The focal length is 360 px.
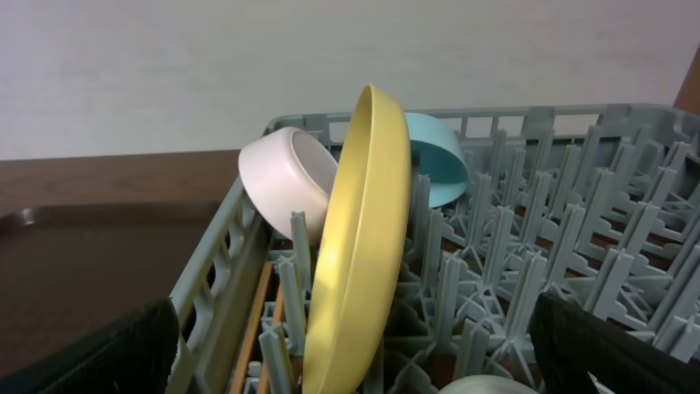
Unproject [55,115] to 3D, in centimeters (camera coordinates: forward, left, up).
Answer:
(57.6, 48.0, 13.3)

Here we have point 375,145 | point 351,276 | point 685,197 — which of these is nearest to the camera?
point 351,276

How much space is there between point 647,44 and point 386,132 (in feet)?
2.049

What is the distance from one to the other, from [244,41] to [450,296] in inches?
18.57

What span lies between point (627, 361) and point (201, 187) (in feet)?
1.694

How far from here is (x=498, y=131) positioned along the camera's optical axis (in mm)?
460

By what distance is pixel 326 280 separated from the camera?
27.5 cm

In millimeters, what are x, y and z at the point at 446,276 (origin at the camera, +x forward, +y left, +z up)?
(230, -62, -51)

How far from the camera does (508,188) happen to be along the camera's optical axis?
382 mm

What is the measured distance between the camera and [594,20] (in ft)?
1.748

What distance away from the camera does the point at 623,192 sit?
1.342 feet

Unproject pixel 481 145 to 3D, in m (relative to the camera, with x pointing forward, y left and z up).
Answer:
(0.459, -0.168, 0.066)

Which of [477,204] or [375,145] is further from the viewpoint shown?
[477,204]

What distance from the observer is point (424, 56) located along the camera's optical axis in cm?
55.0

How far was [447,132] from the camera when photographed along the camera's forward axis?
0.333 m

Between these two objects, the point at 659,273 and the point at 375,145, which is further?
the point at 659,273

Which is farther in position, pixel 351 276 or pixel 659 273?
pixel 659 273

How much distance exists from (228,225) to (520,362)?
22.3 cm

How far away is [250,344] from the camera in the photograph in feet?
0.850

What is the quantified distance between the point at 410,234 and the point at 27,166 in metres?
0.645

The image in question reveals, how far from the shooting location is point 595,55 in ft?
1.832

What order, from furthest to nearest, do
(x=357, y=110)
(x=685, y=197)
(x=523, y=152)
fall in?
1. (x=685, y=197)
2. (x=523, y=152)
3. (x=357, y=110)

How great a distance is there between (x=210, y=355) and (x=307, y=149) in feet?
0.631
